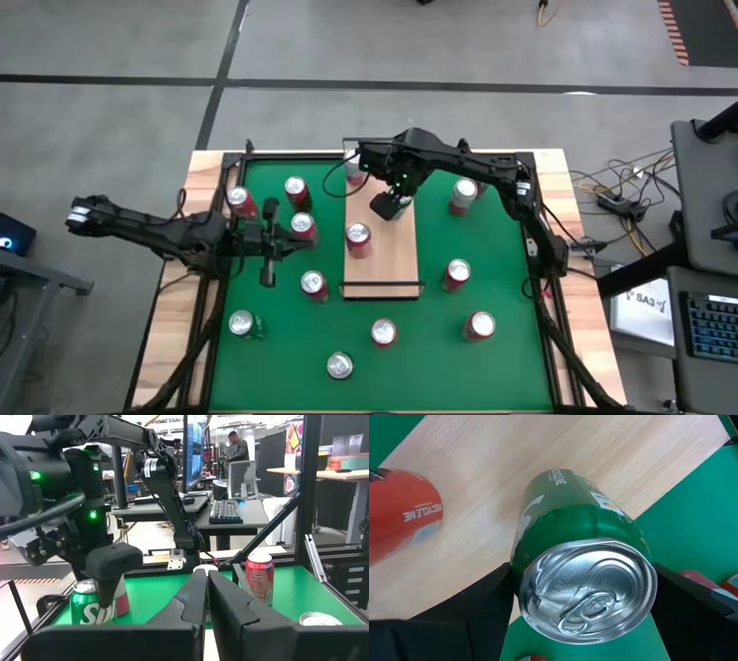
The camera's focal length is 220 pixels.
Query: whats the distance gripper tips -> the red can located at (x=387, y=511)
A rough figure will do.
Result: 0.12 m.
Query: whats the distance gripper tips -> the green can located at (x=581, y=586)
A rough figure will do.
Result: 0.02 m.
